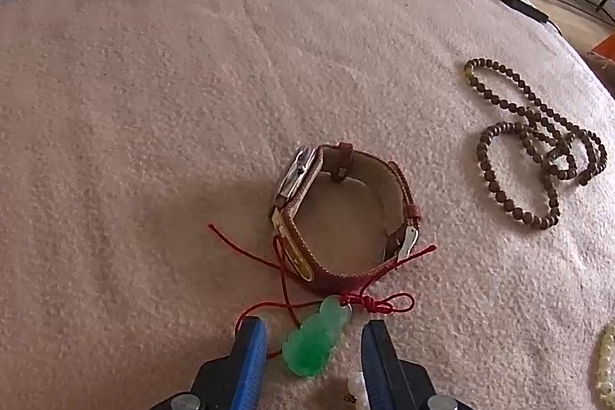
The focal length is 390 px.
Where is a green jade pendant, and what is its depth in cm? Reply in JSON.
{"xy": [314, 344], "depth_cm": 12.8}
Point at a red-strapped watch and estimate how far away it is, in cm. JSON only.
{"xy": [342, 217], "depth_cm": 16.0}
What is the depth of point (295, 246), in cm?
13.2
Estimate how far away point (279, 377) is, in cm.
12.4
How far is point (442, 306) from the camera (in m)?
0.153
